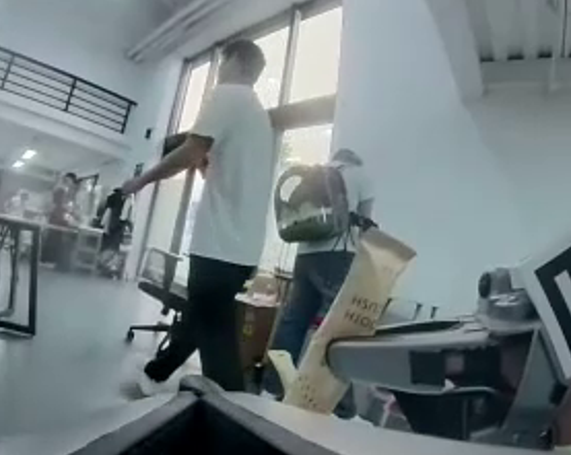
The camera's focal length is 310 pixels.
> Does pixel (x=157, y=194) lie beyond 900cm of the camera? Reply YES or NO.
NO.
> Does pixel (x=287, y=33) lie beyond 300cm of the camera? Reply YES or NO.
YES.
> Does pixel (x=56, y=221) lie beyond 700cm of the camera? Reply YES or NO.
NO.
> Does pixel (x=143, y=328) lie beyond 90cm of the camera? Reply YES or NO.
YES.
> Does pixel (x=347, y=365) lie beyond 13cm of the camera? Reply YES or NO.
YES.
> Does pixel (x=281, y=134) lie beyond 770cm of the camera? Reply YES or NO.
NO.
